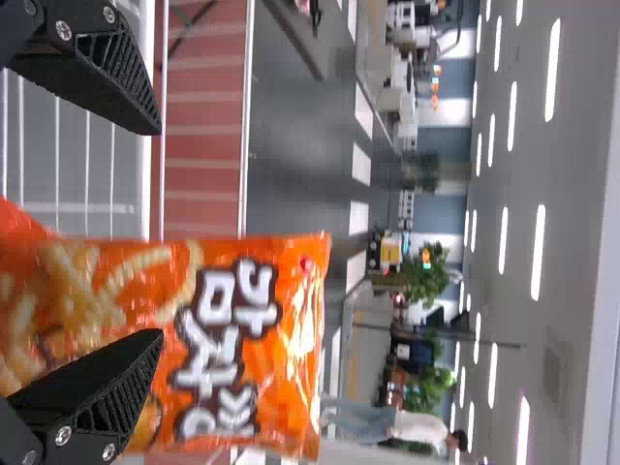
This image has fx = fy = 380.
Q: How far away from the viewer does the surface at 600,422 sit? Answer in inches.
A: 9.5in
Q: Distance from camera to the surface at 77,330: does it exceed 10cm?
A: yes
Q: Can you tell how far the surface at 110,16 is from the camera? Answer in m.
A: 0.109m
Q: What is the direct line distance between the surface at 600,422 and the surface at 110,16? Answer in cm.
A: 33.0cm
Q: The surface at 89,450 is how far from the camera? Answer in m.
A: 0.096m
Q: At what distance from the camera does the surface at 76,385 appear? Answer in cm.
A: 10.3cm
